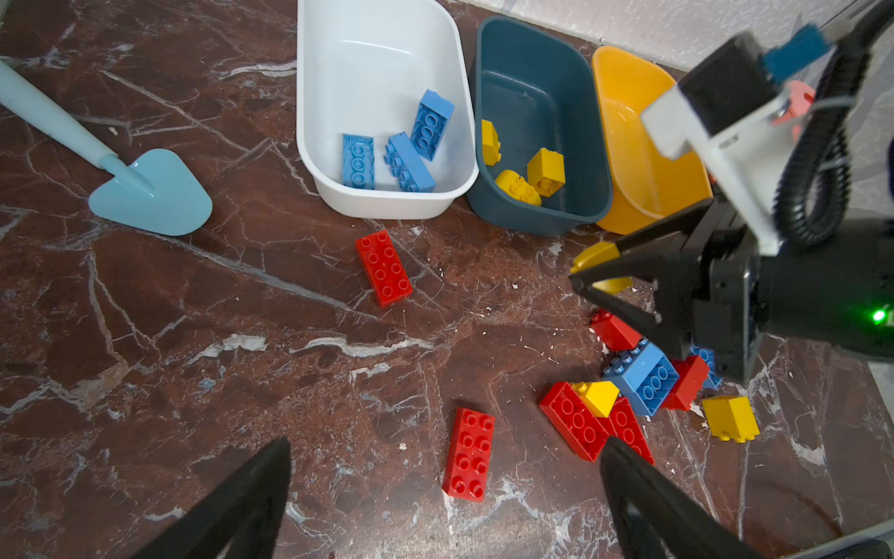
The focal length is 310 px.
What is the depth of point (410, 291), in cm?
29.3
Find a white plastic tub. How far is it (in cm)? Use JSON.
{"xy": [380, 51], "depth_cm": 38.2}
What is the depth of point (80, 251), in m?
0.24
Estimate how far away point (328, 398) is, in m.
0.27
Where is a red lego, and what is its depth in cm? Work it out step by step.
Position in the image: (389, 280)
Endpoints: (370, 234), (397, 300)
Apparent size = sqrt((397 - 370)^2 + (300 - 234)^2) = 71 px
True size: about 6.5 cm
Distance from the camera = focal length * true size / apparent size = 310 * 6.5 / 71 = 28.4 cm
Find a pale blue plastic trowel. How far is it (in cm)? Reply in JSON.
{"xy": [153, 196], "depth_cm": 26.7}
